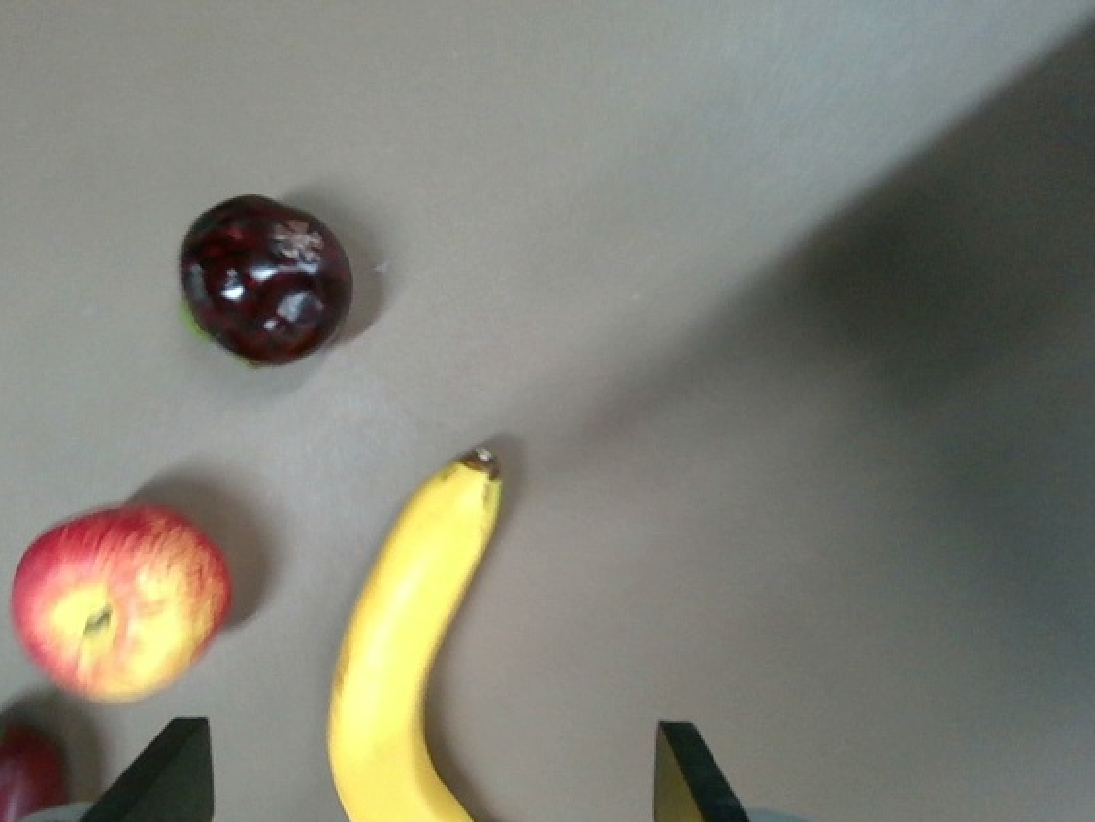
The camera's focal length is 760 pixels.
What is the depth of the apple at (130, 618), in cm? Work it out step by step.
True size ~ 7.0 cm
Opposite edges: (80, 517), (164, 685)
Size in the image = sqrt((164 - 80)**2 + (685 - 517)**2) = 188 px
Distance from the camera = focal length * true size / size in the image = 760 * 7.0 / 188 = 28.3 cm
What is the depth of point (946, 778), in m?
0.322
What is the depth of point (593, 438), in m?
0.308
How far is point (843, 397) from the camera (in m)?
0.297
